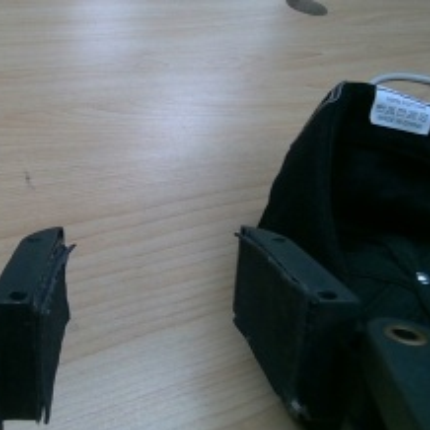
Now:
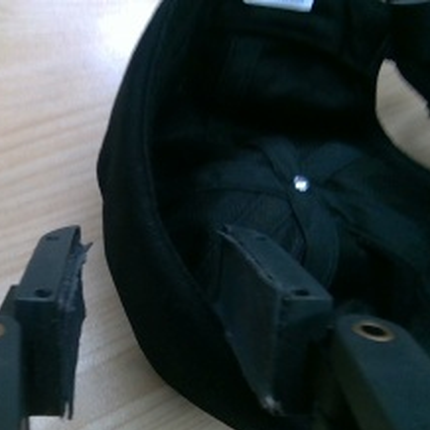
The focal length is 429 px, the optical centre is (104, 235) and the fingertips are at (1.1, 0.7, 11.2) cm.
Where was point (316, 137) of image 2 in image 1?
out of view
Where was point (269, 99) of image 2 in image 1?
[381, 201]
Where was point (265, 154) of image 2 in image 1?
[389, 249]
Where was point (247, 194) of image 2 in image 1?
[377, 282]
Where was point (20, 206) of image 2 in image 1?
[162, 272]
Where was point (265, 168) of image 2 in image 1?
[390, 261]
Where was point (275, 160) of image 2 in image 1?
[398, 255]
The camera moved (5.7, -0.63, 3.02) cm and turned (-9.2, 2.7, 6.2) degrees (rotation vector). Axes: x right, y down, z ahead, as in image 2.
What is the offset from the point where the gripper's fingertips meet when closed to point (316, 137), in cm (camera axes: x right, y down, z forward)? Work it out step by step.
Match in image 1: out of view, so can't triangulate
Depth ≈ 19.2 cm
Right of the camera ≈ 9.6 cm
Down from the camera ≈ -4.5 cm
Offset = (right, down, depth) - fingertips = (9.6, -4.5, 19.2) - (1.1, 0.7, 11.2) = (8.5, -5.2, 8.0) cm
Would closing now pinch that exact spot? no
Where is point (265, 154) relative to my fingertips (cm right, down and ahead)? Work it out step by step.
Match in image 1: (389, 249)
Lens distortion: small
Corrected for the turn = (389, 249) rotated by (9.2, -2.7, -6.2) degrees = (360, 151)
Shift in x = 360 - 265 = 95 px
Pixels from centre = 360 - 104 = 256 px
Depth = (focal length × move right - pixels from centre × move ahead) / shift = (429 × 5.7 - 256 × 3.02) / 95 = (2445.3 - 773.12) / 95 = 1672.18 / 95 = 17.6 cm
Right of the camera = (x - centre x) × depth / focal length = (265 - 104) × 17.6 / 429 = 6.6 cm
Down from the camera = (y - centre y) × depth / focal length = (154 - 235) × 17.6 / 429 = -3.3 cm
Offset = (right, down, depth) - fingertips = (6.6, -3.3, 17.6) - (1.1, 0.7, 11.2) = (5.5, -4.0, 6.4) cm
Would closing now pinch that exact spot? no
